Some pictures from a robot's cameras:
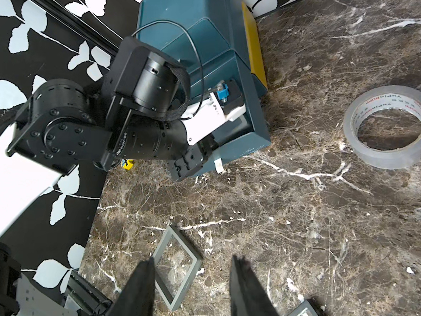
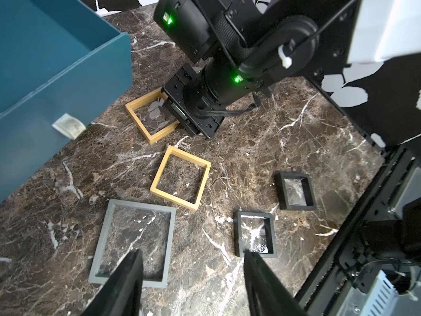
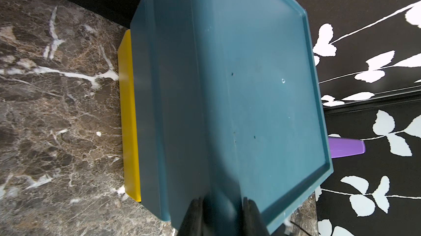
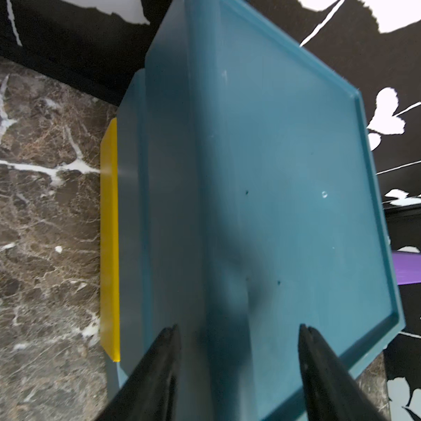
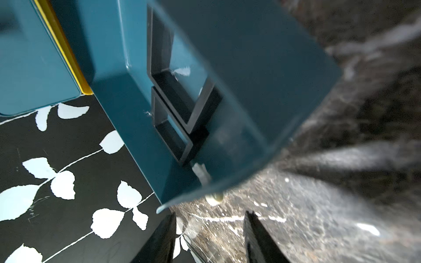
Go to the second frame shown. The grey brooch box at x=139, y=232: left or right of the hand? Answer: Left
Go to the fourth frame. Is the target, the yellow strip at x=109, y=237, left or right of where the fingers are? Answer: Left
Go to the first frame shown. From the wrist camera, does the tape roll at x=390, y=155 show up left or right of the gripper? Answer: Right
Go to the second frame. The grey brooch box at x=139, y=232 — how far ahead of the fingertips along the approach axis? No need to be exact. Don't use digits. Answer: Fifteen centimetres
